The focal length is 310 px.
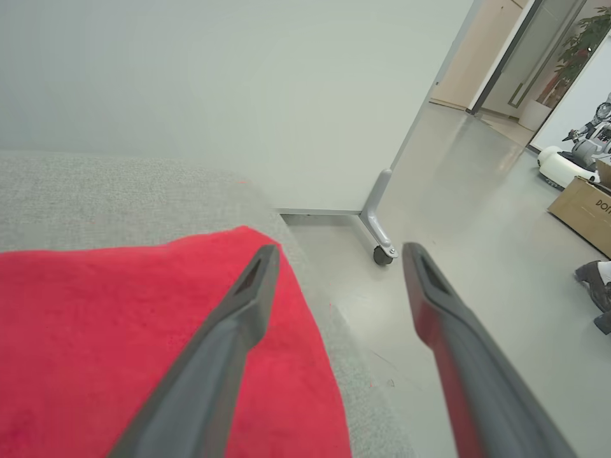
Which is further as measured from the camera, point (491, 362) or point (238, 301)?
point (238, 301)

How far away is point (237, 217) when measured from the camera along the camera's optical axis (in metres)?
0.356

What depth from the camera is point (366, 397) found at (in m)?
0.218

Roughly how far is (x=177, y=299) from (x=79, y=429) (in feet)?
0.229

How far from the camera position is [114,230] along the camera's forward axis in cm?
28.0

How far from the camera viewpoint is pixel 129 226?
0.289m

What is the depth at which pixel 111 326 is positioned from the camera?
155mm

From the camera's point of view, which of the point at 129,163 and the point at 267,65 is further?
the point at 267,65

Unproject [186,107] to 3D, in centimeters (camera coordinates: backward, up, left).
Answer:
(-65.5, 24.7, 24.0)

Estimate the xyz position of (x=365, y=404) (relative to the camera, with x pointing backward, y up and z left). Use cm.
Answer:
(-21.2, -12.1, -4.1)

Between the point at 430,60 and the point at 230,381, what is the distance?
36.11 inches

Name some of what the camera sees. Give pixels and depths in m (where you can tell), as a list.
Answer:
- folded red garment (49, 349): 0.138 m
- floor (494, 285)

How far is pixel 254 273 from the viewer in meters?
0.096

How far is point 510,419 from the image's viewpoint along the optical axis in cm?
5.2

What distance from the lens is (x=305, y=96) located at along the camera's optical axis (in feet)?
2.407

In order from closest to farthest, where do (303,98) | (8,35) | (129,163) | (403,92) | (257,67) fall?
(129,163) < (8,35) < (257,67) < (303,98) < (403,92)

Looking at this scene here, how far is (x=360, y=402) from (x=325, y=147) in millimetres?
721
